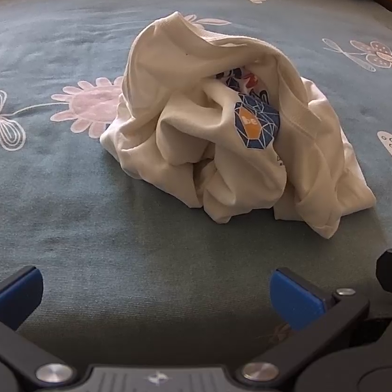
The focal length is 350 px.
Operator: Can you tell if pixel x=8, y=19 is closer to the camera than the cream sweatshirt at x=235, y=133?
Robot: No
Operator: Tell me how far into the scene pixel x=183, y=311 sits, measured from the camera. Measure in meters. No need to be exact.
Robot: 0.25 meters
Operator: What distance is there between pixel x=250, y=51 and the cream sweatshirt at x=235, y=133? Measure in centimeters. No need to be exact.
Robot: 9 centimeters
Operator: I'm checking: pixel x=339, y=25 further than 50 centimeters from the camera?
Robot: Yes
